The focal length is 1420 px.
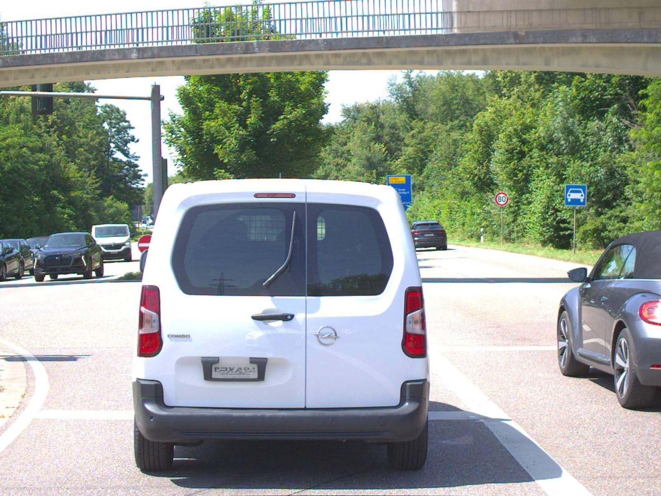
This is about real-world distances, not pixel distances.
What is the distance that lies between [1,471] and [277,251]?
2309mm

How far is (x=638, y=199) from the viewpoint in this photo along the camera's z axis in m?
55.9

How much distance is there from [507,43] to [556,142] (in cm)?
2731

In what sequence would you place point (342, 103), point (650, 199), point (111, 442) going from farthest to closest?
1. point (342, 103)
2. point (650, 199)
3. point (111, 442)

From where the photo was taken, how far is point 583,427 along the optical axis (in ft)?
35.4

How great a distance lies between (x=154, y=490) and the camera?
322 inches

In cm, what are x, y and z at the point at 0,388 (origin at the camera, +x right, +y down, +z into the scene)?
(-301, 128, 1292)

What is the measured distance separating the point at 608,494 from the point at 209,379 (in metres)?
2.37

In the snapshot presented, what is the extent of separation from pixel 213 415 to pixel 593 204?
4892 centimetres

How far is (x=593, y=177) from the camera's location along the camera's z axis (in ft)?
188

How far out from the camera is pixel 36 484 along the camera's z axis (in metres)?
8.34

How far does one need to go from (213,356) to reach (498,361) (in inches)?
334

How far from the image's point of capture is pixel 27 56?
128 feet

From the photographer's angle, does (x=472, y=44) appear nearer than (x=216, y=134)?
Yes

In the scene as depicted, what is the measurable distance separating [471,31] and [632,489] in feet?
102

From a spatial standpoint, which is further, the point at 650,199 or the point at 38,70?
the point at 650,199

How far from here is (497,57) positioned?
3635 cm

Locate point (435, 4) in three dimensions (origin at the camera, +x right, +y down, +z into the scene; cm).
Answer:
(266, -612, 3577)

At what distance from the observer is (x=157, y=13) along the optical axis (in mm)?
38151

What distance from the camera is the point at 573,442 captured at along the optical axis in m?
10.1

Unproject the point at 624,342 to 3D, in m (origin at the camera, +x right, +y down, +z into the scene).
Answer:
(2.49, 0.79, 12.01)

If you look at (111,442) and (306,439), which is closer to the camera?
(306,439)

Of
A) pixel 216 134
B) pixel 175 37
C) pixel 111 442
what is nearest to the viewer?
pixel 111 442
